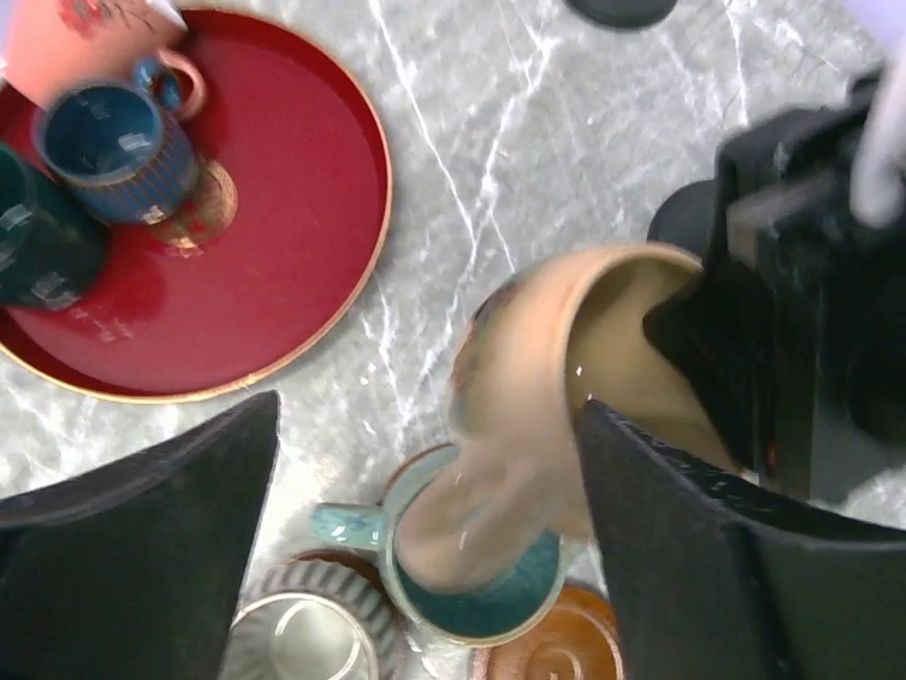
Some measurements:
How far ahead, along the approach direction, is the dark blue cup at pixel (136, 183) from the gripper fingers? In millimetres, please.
About 212 millimetres.
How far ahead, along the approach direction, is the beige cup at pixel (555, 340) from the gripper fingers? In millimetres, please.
About 19 millimetres.
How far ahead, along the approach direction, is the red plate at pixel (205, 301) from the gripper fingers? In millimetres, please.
About 186 millimetres.
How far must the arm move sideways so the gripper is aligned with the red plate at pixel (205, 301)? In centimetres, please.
16.9 centimetres left.
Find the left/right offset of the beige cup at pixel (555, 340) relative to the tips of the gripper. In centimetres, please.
From here, 3.5 centimetres right.
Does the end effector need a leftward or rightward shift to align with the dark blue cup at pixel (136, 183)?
From what I can see, left.
